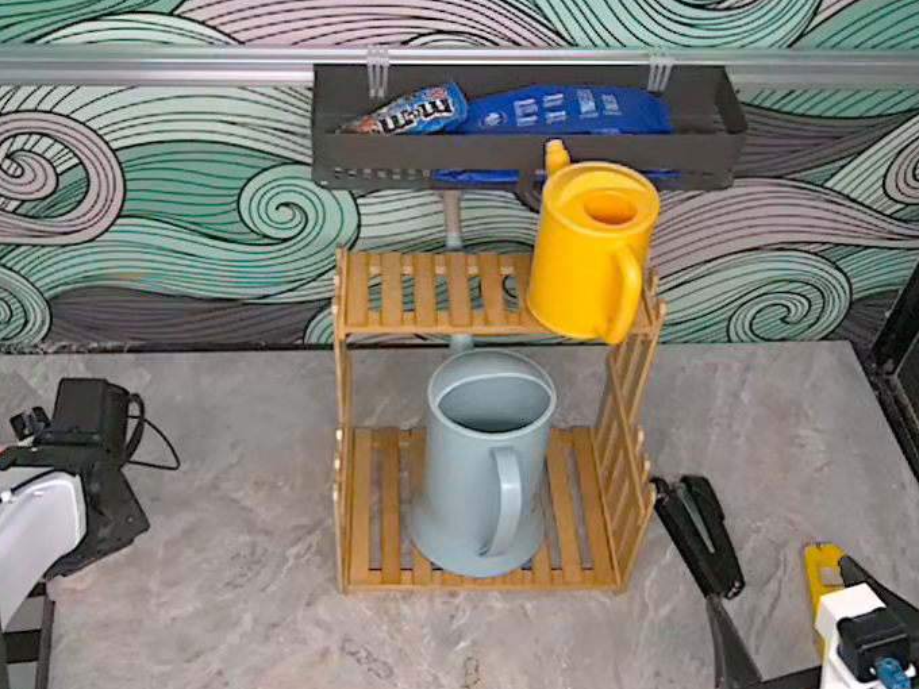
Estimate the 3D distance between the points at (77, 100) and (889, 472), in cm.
98.1
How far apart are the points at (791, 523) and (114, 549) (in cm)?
71.3
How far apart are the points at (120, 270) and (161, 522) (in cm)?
32.3
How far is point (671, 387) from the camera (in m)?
1.206
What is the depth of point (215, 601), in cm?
101.0
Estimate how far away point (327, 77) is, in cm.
95.7
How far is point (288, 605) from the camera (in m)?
1.002
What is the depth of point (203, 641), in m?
0.976
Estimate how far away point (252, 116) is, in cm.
103.8
